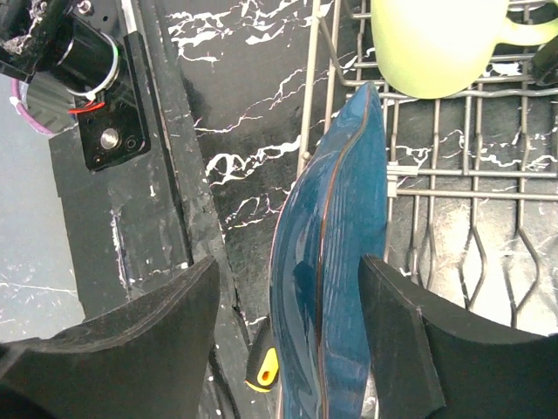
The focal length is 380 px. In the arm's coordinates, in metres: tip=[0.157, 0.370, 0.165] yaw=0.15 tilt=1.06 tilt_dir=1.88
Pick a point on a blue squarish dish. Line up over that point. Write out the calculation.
Blue squarish dish: pixel (330, 229)
Spot straight below the gripper: (274, 258)
Gap right in the picture ≈ 0.024 m
Gap up in the picture ≈ 0.010 m
Picture right, in the arm's axes = (cos(yaw), sin(yaw)) = (cos(0.15), sin(0.15)) = (0.989, 0.149)
Picture up, in the arm's axes = (-sin(yaw), cos(yaw)) = (-0.149, 0.989)
Move = gap right × picture right + gap up × picture up = 0.024 × (0.989, 0.149) + 0.010 × (-0.149, 0.989) = (0.022, 0.013) m
Target = tip + move = (0.157, 0.370) + (0.022, 0.013) = (0.179, 0.383) m
Length of the move = √(0.022² + 0.013²) = 0.026 m
Lined up before moving (within 0.02 m)? 0.026 ≥ 0.02, so no
